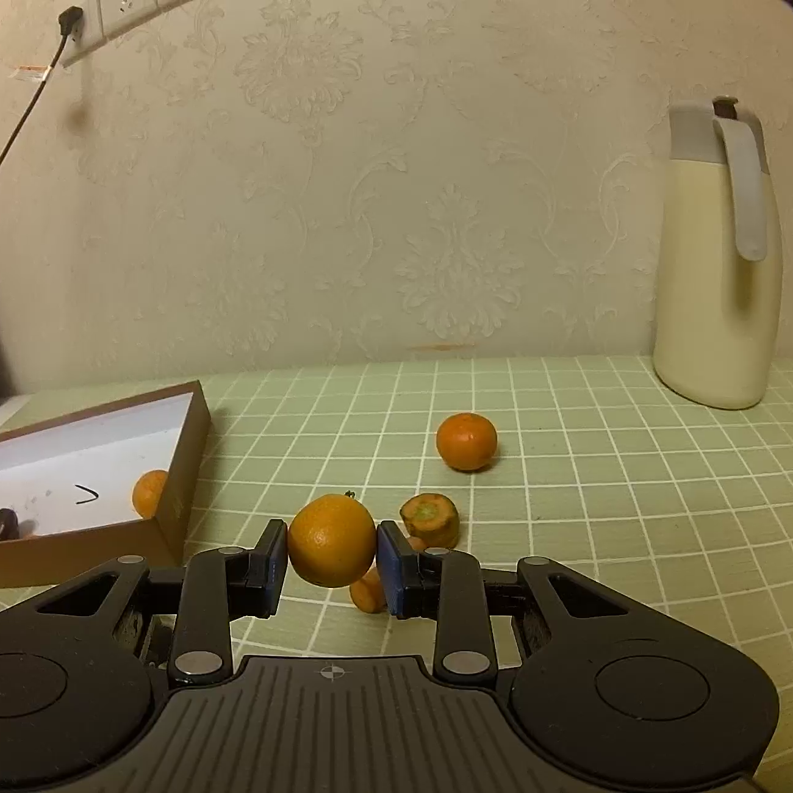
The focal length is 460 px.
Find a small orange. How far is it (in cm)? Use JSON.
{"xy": [466, 441], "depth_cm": 29.9}
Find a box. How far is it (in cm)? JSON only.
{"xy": [66, 474], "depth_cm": 41.1}
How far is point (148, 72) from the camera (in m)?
0.398
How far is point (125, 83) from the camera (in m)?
0.409
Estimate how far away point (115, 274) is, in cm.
55.3
